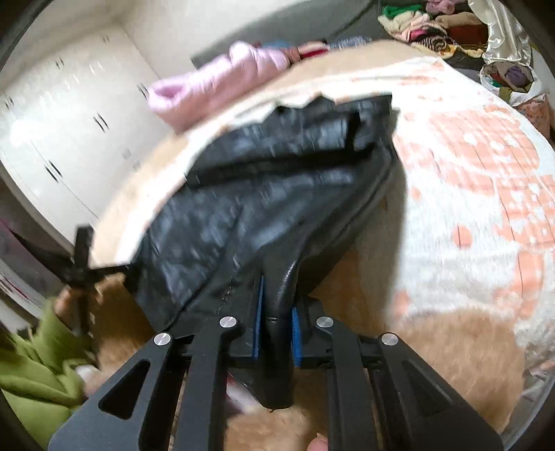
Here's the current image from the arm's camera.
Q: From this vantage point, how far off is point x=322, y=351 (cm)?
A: 6.3
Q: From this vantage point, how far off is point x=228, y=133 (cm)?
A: 48.2
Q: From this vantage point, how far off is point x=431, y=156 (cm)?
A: 20.8
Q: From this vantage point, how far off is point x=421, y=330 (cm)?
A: 12.6
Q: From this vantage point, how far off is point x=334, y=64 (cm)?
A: 83.6
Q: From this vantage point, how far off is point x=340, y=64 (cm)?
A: 78.2
